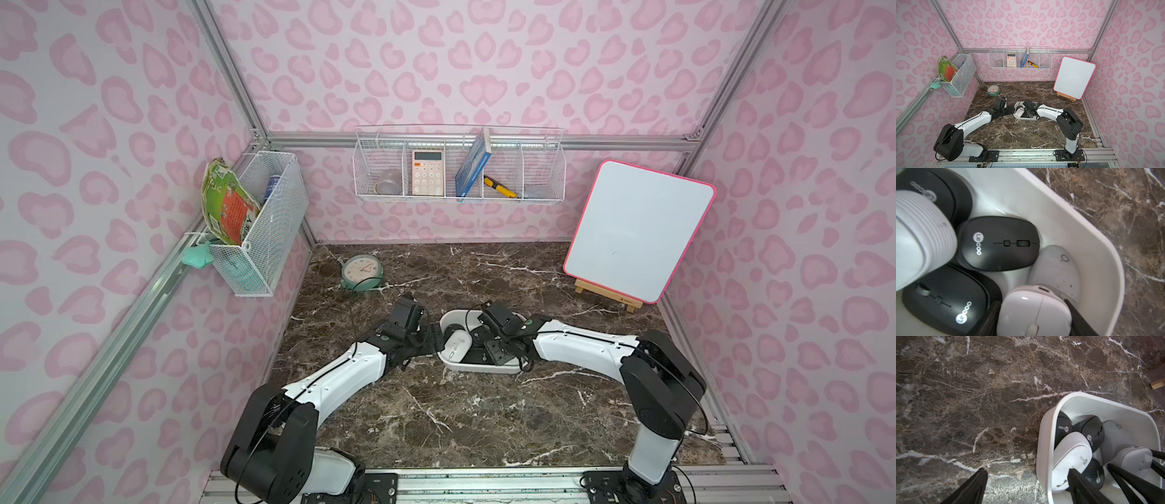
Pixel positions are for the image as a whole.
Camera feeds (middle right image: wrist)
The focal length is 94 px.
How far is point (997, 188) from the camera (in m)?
0.10
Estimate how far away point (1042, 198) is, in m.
0.08
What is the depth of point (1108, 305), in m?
0.09
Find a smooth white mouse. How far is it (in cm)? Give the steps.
Location: (1034, 313)
Opposite edges: (1000, 310), (1070, 310)
Apparent size = 1070 - 1000 = 70 px
Physical size ≈ 5.0 cm
Distance = focal length · physical size / apparent size = 94 · 5.0 / 70 = 6.7 cm
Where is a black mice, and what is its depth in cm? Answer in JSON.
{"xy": [998, 243], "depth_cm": 9.9}
